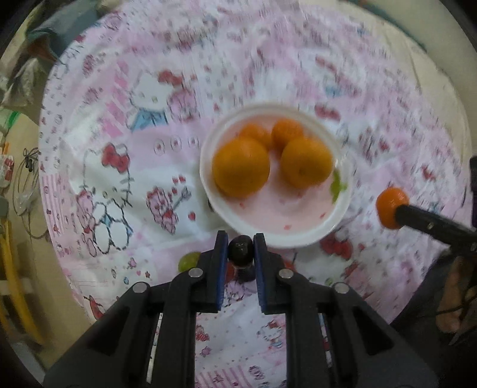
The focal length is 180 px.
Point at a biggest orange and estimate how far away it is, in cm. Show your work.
Location: (241, 164)
Opposite edges: (215, 183), (267, 151)
Size in the image = sqrt((267 - 215)^2 + (183 - 151)^2) = 61 px
Physical size: about 6.5 cm
Depth = focal length * physical size / size in the image = 180 * 6.5 / 61 = 19.2 cm
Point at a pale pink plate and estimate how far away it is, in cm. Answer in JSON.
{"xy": [292, 217], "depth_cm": 21.9}
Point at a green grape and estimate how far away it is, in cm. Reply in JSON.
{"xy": [187, 261], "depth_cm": 17.1}
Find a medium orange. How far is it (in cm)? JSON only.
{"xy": [305, 161], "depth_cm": 19.1}
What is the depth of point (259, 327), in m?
0.172
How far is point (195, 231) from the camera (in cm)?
20.0
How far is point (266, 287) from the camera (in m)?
0.071
